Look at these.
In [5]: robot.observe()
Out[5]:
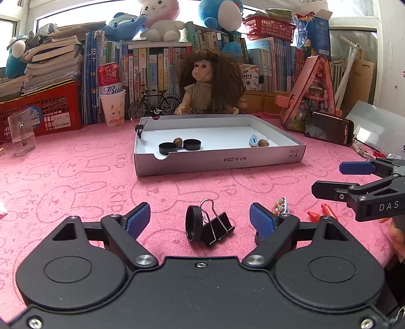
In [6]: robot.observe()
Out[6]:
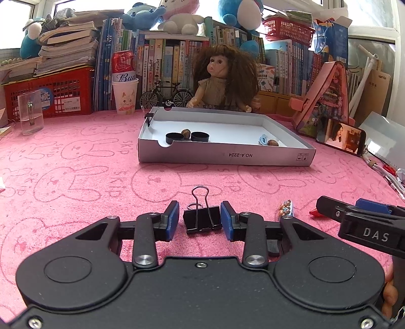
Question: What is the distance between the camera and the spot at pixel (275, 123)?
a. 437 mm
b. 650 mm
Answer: a.

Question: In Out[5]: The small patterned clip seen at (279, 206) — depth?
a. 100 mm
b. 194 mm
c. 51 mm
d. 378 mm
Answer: b.

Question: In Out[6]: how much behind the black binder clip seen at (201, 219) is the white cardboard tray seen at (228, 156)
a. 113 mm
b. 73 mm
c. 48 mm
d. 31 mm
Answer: a.

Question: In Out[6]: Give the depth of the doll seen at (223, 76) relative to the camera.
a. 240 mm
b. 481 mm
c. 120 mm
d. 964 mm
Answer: b.

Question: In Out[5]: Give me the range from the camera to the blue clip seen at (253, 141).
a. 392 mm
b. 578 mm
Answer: a.

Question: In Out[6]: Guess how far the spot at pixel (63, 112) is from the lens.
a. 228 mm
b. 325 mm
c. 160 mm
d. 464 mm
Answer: d.

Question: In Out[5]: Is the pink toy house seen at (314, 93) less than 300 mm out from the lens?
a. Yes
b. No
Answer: b.

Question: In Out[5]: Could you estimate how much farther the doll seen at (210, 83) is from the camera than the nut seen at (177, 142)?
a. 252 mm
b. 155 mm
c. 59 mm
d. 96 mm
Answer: b.

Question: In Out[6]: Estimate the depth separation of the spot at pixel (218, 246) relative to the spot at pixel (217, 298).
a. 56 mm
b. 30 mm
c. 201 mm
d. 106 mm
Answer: d.

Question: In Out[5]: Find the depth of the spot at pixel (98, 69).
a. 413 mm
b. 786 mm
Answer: a.

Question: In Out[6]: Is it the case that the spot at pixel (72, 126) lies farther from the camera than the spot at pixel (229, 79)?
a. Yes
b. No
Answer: b.

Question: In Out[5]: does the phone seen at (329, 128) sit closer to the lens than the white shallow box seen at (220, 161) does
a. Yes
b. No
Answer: b.

